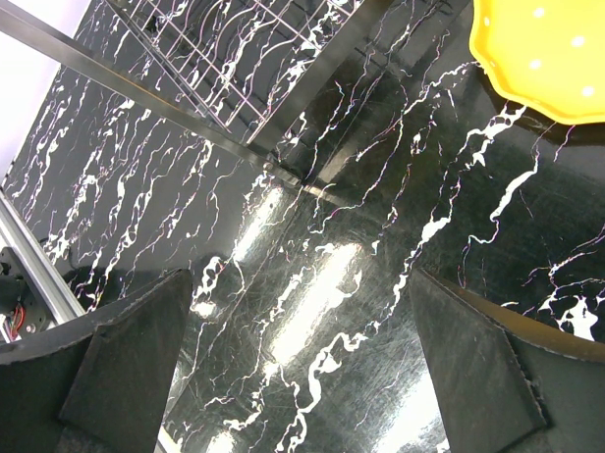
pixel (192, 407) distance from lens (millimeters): 430
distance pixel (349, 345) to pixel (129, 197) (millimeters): 374
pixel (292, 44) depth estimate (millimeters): 438
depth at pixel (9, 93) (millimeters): 736
